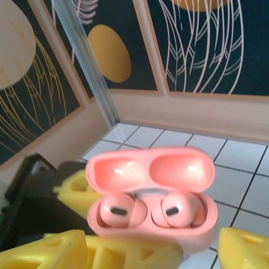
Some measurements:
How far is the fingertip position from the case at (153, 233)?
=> 14 mm
